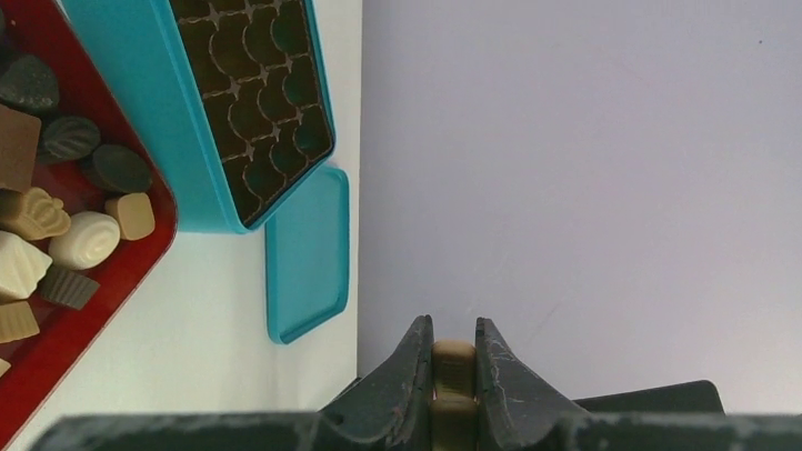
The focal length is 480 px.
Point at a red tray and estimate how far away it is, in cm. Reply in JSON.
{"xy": [40, 356], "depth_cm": 23.8}
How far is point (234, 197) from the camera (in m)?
0.335
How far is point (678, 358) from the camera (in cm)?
72.9
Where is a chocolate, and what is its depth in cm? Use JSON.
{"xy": [116, 169], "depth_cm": 26.4}
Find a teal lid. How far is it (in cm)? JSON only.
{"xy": [309, 224], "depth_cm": 54.0}
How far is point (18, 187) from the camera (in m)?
0.215
